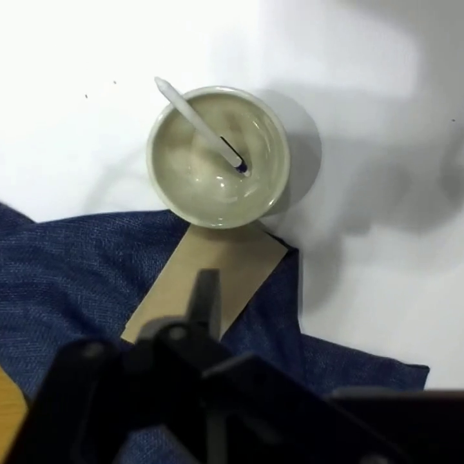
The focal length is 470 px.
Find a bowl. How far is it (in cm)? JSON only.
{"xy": [217, 198], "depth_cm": 48.6}
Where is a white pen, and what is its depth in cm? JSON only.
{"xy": [171, 94], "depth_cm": 38.9}
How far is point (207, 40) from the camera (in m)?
0.439
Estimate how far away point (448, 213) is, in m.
0.513
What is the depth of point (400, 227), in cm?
51.7
